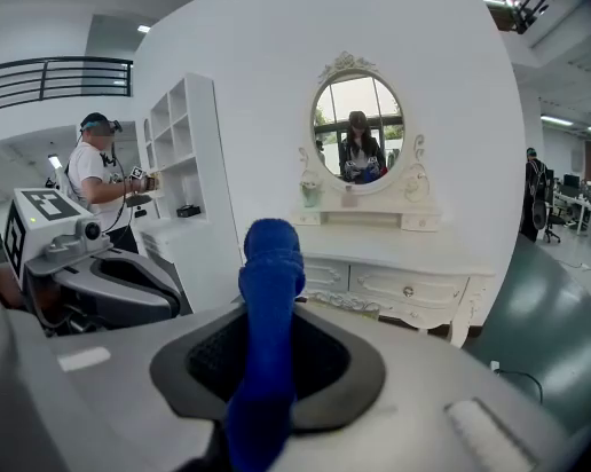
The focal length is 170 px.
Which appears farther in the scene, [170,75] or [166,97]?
[170,75]

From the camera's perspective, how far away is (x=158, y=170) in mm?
1239

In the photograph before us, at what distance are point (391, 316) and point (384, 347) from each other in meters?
0.670

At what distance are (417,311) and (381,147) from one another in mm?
718

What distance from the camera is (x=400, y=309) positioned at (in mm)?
564

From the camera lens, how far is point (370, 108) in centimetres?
69.4

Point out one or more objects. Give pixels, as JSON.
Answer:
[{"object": "oval mirror", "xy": [359, 138]}]

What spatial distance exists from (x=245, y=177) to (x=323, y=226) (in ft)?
2.272

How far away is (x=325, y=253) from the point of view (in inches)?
24.72

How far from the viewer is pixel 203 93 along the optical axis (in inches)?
35.61

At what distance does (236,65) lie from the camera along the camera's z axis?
32.81 inches

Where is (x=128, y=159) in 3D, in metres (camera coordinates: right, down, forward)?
(-2.757, -1.227, 1.928)

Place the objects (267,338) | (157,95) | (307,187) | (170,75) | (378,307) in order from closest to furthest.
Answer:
1. (267,338)
2. (378,307)
3. (307,187)
4. (170,75)
5. (157,95)

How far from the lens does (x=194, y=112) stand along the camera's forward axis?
2.915 feet

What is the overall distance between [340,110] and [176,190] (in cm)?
162.3

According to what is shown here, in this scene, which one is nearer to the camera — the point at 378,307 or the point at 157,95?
the point at 378,307

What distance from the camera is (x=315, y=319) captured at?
0.280 ft

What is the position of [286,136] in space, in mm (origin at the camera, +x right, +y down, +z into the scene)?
(-39, -586, 929)
